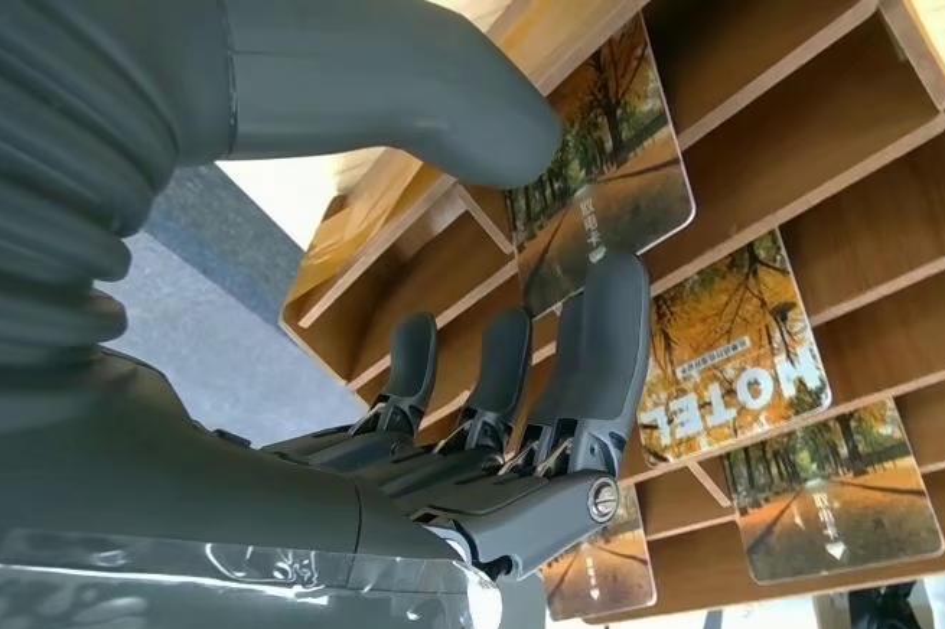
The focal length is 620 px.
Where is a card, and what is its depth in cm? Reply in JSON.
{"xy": [831, 504], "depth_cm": 14.6}
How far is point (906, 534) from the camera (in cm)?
13.3
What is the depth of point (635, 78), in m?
0.122
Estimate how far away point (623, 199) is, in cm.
12.0
